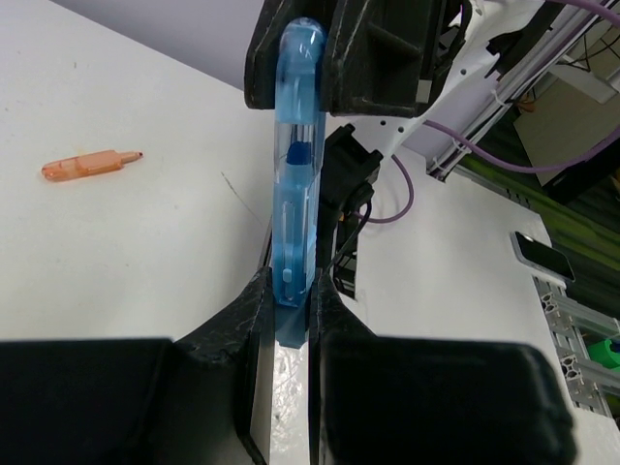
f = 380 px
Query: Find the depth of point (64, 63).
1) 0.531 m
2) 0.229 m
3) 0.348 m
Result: 1)
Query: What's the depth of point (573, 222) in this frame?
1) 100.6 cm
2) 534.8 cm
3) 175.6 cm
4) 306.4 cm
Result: 4)
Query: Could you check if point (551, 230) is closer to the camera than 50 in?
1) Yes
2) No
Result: 2)
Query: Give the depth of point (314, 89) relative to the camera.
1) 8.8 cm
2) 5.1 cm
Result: 1)
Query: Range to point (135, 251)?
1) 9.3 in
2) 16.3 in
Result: 2)
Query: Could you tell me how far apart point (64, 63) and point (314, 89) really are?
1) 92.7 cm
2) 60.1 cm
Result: 2)
